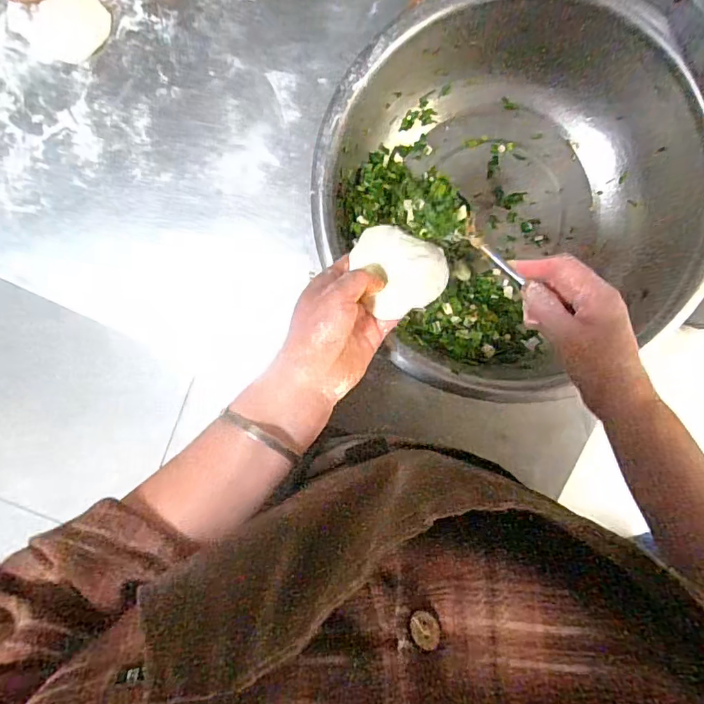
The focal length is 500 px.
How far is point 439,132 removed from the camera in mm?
512

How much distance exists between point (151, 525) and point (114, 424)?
1.397 m

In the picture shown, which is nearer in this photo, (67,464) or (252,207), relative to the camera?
(252,207)

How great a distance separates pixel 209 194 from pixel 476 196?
0.914 ft

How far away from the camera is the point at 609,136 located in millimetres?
483

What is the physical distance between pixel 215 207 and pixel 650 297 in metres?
0.438

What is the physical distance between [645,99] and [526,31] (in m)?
0.123

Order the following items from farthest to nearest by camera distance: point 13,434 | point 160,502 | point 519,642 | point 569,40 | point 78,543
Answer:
point 13,434 → point 569,40 → point 160,502 → point 78,543 → point 519,642

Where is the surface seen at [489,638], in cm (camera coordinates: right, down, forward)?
(4.6, 9.6, 16.8)

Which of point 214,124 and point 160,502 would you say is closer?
point 160,502

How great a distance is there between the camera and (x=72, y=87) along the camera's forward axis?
0.509m

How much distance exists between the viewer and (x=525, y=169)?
51.1cm

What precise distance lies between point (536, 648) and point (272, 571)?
94 mm

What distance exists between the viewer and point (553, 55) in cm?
46.7

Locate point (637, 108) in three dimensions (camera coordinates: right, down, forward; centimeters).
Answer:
(25.7, -21.9, 45.2)

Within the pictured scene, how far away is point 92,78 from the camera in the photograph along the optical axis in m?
0.507

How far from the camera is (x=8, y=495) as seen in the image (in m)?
1.490

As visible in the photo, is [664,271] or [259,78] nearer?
[664,271]

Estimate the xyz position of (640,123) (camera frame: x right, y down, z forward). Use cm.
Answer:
(26.2, -20.7, 45.5)

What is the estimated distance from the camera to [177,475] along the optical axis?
30.8 centimetres

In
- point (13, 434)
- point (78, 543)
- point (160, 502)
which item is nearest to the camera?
point (78, 543)

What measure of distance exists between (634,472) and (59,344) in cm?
160.6

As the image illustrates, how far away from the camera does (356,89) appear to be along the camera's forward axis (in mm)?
412
